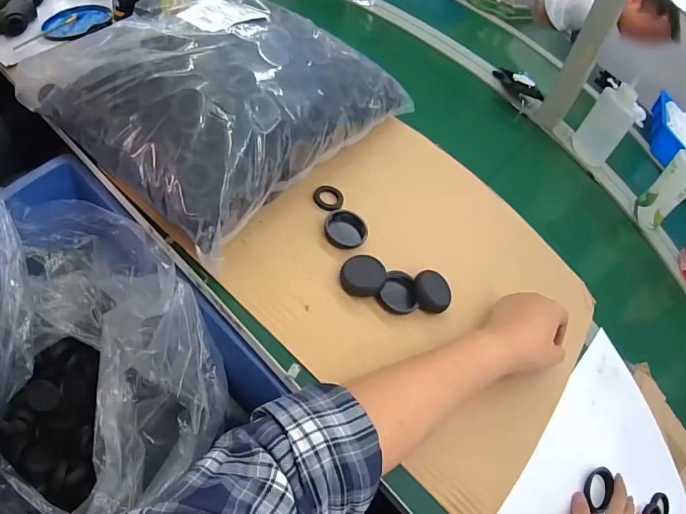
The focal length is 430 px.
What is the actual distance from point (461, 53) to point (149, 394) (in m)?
0.808

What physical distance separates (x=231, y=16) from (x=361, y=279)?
0.942 feet

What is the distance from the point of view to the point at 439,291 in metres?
0.411

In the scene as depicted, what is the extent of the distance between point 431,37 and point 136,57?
63.4 centimetres

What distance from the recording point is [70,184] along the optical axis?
45.3 centimetres

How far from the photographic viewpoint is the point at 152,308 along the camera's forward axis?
34.5 cm

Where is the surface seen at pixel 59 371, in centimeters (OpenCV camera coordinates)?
(-33.6, 13.6, 42.4)

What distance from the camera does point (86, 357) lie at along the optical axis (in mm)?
441

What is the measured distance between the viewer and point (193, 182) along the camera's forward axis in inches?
12.67

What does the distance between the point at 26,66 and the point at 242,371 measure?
1.491 feet

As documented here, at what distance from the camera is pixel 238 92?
1.119 ft

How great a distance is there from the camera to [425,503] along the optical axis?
0.312 metres

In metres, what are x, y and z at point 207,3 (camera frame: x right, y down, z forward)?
(-0.122, -0.280, 0.394)

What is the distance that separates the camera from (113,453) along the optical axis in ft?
1.155

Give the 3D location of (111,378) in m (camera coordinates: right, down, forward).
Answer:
(-0.232, 0.124, 0.381)

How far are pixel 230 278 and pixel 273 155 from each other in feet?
0.376

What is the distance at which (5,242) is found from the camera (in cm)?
34.3
